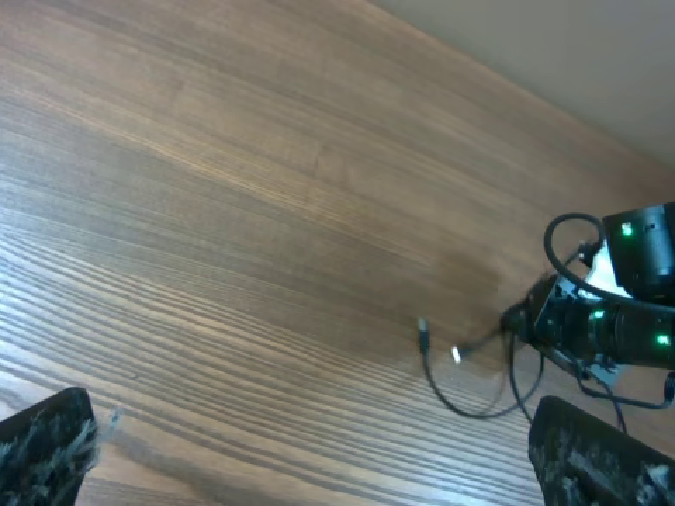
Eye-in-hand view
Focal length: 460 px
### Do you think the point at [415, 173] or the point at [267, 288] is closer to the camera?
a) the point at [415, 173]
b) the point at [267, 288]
b

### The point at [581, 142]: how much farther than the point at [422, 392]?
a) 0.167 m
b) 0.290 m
b

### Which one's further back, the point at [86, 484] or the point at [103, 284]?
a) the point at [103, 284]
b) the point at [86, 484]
a

